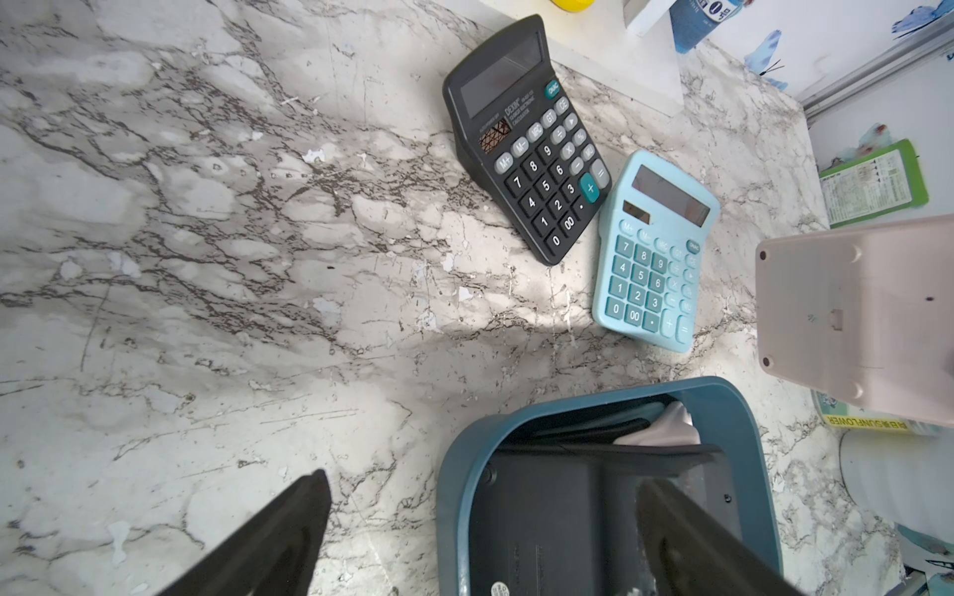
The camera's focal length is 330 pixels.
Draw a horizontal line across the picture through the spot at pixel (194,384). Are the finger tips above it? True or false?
False.
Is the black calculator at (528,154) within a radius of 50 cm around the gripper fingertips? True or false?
True.
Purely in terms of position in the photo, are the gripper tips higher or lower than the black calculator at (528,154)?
Lower.
